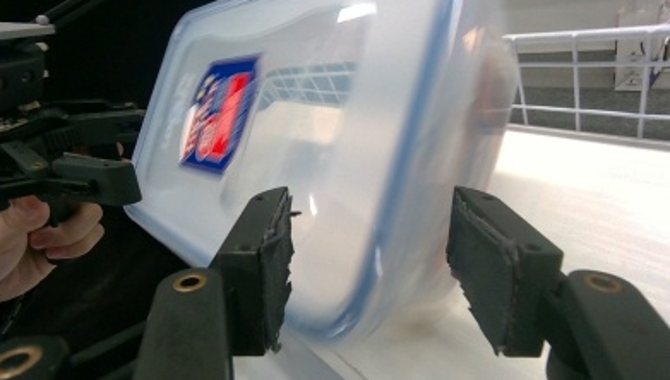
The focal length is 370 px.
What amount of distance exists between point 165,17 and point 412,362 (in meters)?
1.123

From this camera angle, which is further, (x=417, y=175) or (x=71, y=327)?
(x=71, y=327)

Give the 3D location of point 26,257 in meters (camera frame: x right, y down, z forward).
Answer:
(-0.227, 0.050, 0.274)

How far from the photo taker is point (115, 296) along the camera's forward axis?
120.1 cm

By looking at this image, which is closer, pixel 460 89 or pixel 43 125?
pixel 460 89

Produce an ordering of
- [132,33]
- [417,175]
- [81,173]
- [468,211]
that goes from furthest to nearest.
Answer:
[132,33], [81,173], [417,175], [468,211]

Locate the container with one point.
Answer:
[336, 144]

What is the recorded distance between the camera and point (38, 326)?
107.4cm

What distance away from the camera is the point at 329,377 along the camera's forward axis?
36.3cm

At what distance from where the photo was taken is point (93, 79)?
101.6 centimetres

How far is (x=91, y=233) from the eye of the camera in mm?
288

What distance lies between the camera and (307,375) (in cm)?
37.4

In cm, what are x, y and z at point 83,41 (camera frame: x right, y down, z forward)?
(-65.0, -38.3, 96.7)

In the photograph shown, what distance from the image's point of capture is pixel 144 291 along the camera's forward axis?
4.128 ft

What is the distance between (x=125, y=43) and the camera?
102.9 centimetres

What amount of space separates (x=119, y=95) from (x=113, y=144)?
3.126ft

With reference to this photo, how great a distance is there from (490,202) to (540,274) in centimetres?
2.9

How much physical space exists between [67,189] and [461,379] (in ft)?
1.009
